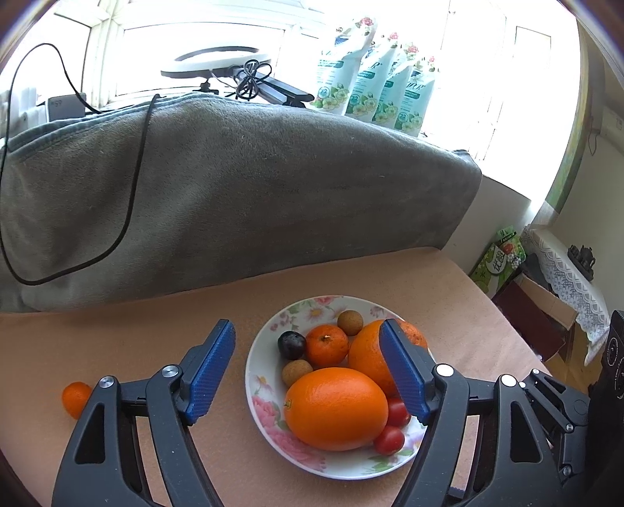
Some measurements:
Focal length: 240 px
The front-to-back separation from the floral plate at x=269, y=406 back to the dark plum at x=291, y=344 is 35 mm.
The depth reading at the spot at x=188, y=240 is 183 mm.
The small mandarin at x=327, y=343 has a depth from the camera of 196 mm.
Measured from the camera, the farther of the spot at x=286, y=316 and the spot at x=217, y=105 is the spot at x=286, y=316.
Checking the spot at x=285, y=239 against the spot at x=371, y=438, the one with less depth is the spot at x=371, y=438.
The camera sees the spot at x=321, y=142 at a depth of 194 mm.
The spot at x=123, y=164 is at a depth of 131 mm.
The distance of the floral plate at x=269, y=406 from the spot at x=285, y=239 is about 160 mm.
